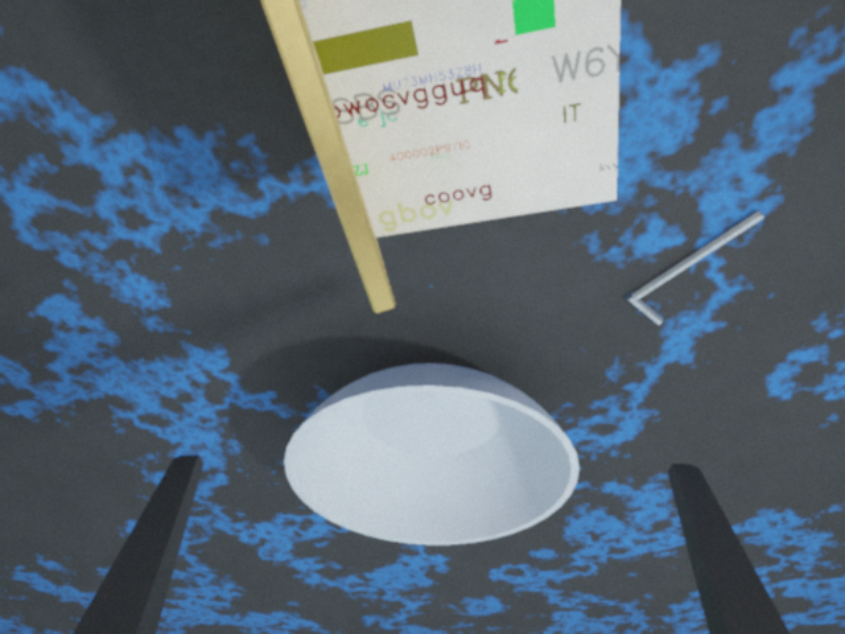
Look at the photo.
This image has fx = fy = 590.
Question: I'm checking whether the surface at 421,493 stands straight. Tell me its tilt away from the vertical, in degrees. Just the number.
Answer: 39

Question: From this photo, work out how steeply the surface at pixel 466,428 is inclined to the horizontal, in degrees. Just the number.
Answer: 0

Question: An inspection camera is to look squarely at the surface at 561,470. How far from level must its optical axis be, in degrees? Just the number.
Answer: 24

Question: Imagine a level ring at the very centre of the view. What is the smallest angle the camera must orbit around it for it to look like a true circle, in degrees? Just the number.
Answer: 44

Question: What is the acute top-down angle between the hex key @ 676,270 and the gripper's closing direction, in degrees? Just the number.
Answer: 49

